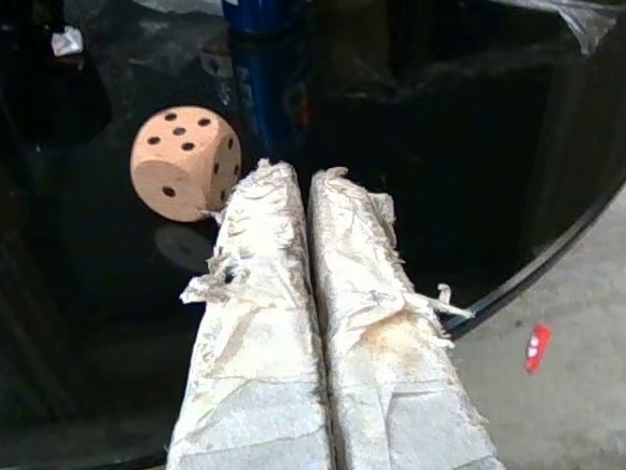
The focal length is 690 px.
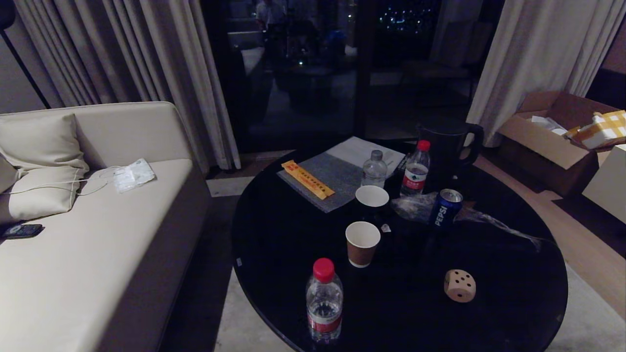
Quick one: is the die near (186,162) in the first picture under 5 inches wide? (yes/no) yes
